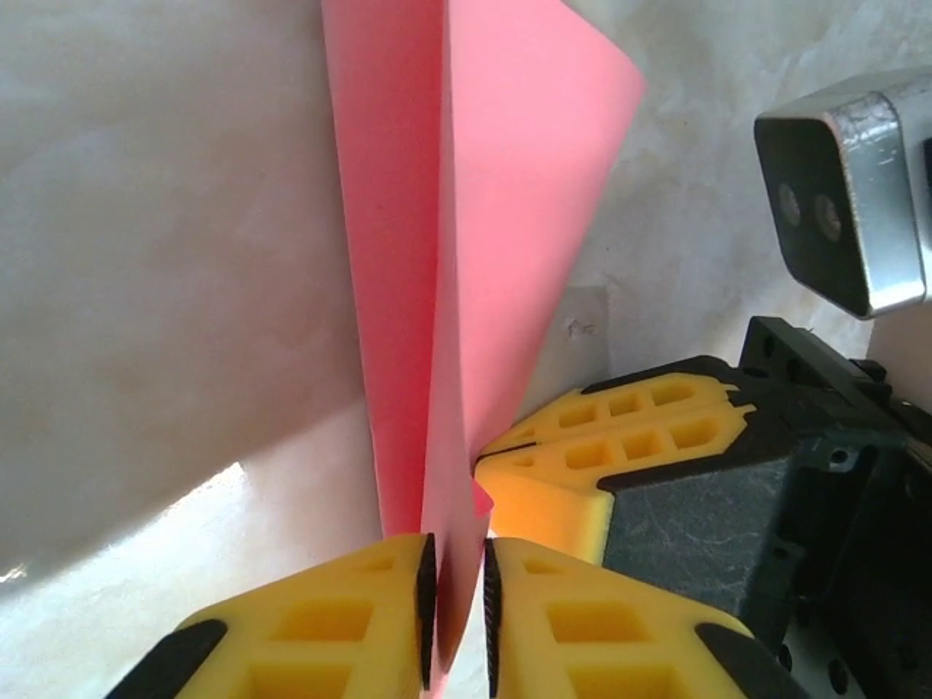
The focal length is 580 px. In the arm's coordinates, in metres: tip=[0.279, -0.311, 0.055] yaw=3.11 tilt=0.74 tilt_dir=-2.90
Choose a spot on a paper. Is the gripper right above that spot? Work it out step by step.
Paper: pixel (529, 95)
Spot straight below the gripper: (461, 563)
Gap right in the image ~ 0.051 m
Gap up in the image ~ 0.080 m
Image right, in the arm's axes = (cos(yaw), sin(yaw)) = (cos(3.11), sin(3.11)) = (-1.000, 0.032)
Image up, in the arm's axes = (-sin(yaw), cos(yaw)) = (-0.032, -1.000)
Move = gap right * image right + gap up * image up = 0.051 * (-1.000, 0.032) + 0.080 * (-0.032, -1.000) = (-0.054, -0.078) m
Target = tip + move = (0.279, -0.311) + (-0.054, -0.078) = (0.225, -0.389) m
Length of the move = sqrt((-0.054)**2 + (-0.078)**2) = 0.095 m
Lined up (within 0.02 m)? 0.095 >= 0.02, so no
